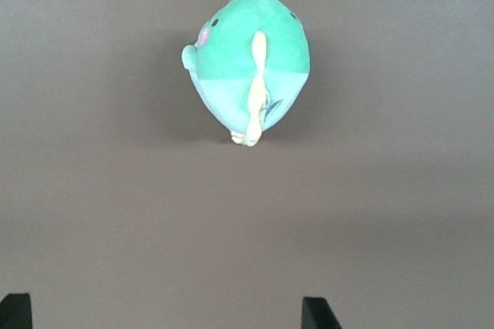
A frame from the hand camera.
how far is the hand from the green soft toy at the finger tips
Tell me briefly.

My estimate: 258 mm.

